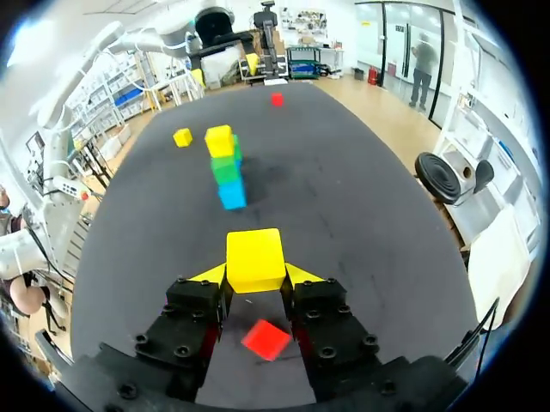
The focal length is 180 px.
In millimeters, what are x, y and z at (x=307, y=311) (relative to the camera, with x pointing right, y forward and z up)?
(19, 65, -47)

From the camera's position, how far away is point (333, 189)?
10.02 inches

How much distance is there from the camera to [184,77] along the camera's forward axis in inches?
64.42

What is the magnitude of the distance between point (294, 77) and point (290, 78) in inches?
4.04

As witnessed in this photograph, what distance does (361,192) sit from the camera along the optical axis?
24.4cm

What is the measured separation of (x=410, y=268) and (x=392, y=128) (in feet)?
7.78

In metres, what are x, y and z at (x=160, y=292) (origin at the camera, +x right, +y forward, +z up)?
(-0.129, 0.180, -0.117)

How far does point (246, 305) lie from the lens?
0.549ft

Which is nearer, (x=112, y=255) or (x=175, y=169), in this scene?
(x=112, y=255)

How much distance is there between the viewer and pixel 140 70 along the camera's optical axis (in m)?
2.53

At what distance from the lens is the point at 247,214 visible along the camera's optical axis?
0.24 meters

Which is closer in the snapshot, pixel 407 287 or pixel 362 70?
pixel 407 287

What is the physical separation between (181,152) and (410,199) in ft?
1.51

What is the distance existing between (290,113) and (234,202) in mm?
313

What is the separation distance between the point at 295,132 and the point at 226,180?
208 mm

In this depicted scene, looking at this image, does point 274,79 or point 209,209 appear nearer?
point 209,209

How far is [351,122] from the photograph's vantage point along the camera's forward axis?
1.256ft

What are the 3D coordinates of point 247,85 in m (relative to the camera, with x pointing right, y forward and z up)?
(-0.302, 3.141, 2.305)

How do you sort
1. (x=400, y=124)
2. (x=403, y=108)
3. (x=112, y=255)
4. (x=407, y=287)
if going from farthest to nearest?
(x=403, y=108) → (x=400, y=124) → (x=112, y=255) → (x=407, y=287)

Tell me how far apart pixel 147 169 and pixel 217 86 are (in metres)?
4.03

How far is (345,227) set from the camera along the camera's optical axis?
0.21 meters

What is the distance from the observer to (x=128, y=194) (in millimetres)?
310

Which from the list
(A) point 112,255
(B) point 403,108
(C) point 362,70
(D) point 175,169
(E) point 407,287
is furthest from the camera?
(C) point 362,70
